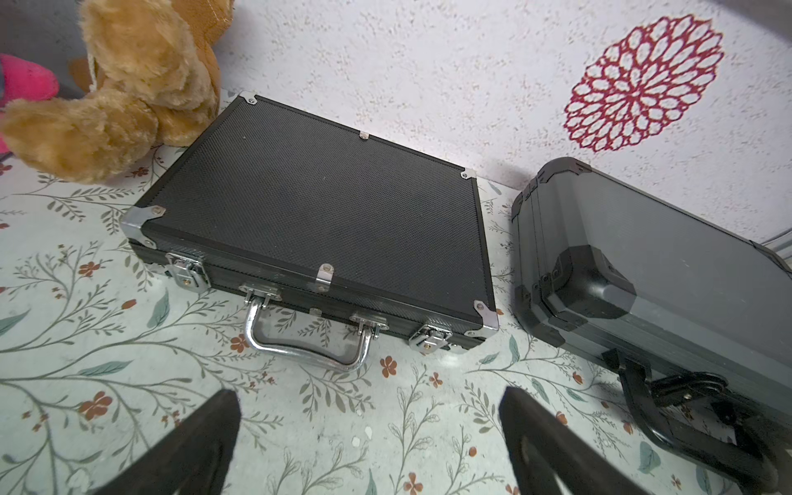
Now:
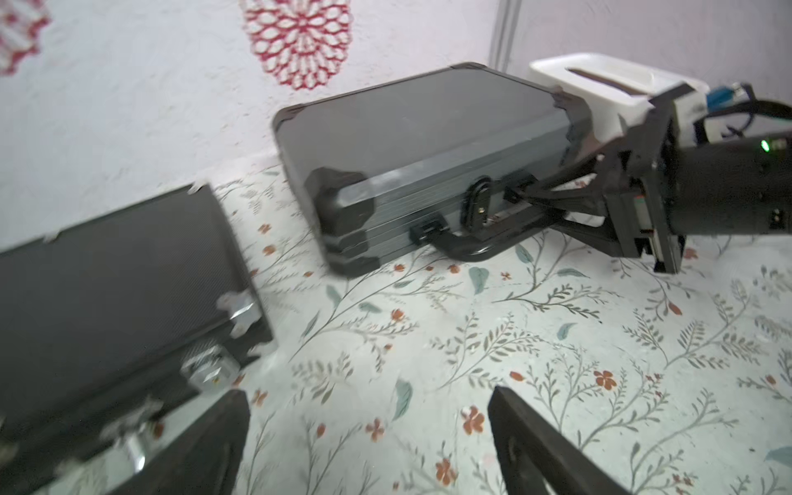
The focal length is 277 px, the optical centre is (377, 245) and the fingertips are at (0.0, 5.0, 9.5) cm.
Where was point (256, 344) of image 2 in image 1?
[458, 344]
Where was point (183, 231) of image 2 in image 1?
[451, 209]
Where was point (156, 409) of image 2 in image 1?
[384, 328]
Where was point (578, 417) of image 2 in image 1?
out of view
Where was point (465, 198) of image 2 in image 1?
[684, 375]
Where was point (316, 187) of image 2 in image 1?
[589, 262]
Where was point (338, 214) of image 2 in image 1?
[589, 297]
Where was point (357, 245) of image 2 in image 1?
[566, 322]
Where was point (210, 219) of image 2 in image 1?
[472, 215]
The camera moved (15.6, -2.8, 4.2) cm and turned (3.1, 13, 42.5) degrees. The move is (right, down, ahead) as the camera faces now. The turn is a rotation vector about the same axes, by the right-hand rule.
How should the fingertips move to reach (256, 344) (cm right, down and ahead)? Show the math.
In image 1: (458, 344)
Lens distortion: small
Without the rotation = (458, 344) rotated by (-3.1, -13, -42.5) degrees = (447, 297)
Parallax in x = 447 − 256 = 191 px
Pixels from centre = 447 − 377 = 70 px
Depth = (focal length × move right − pixels from centre × move ahead) ÷ parallax = (277 × 15.6 − 70 × 4.2) ÷ 191 = (4321.2 − 294) ÷ 191 = 4027.2 ÷ 191 = 21.1 cm
Right of the camera ≈ -9.2 cm
Down from the camera ≈ 7.1 cm
Offset = (right, down, depth) − fingertips = (-9.2, 7.1, 21.1) − (0.0, 5.0, 9.5) = (-9.2, 2.1, 11.6) cm
Would closing now pinch that exact spot? no
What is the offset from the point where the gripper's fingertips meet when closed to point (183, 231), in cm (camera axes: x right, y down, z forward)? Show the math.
In image 1: (451, 209)
Lens distortion: small
Without the rotation = (451, 209) rotated by (-3.1, -13, -42.5) degrees = (355, 206)
Parallax in x = 355 − 183 = 172 px
Pixels from centre = 355 − 377 = -22 px
Depth = (focal length × move right − pixels from centre × move ahead) ÷ parallax = (277 × 15.6 − (-22) × 4.2) ÷ 172 = (4321.2 − (-92.4)) ÷ 172 = 4413.6 ÷ 172 = 25.7 cm
Right of the camera ≈ -17.9 cm
Down from the camera ≈ -1.2 cm
Offset = (right, down, depth) − fingertips = (-17.9, -1.2, 25.7) − (0.0, 5.0, 9.5) = (-17.9, -6.2, 16.2) cm
Would closing now pinch that exact spot? no
